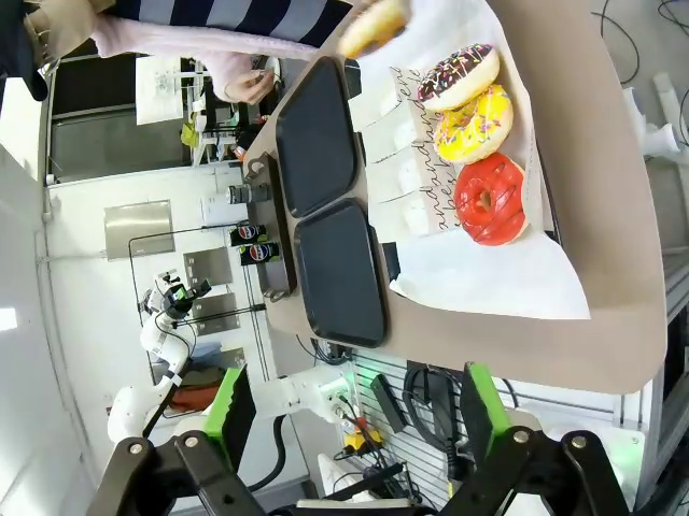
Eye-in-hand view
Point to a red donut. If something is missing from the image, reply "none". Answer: column 491, row 199
